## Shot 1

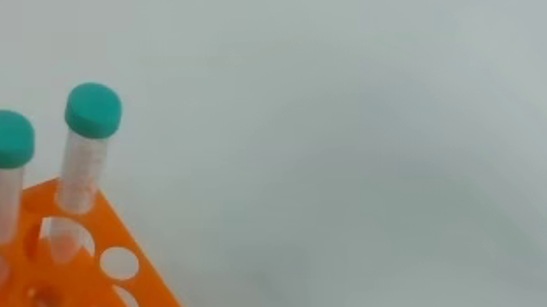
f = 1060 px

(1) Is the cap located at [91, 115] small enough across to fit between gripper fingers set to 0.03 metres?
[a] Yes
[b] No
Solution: [a]
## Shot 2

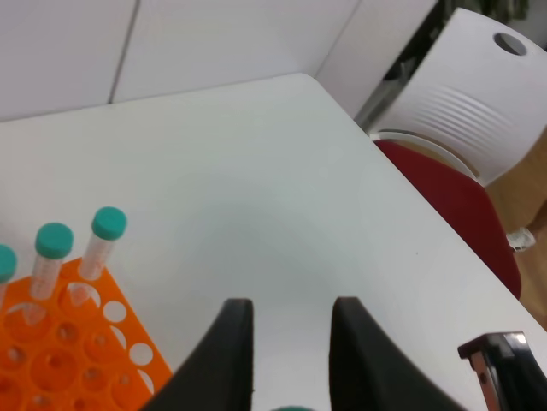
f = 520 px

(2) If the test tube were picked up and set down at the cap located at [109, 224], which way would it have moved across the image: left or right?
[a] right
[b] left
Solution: [a]
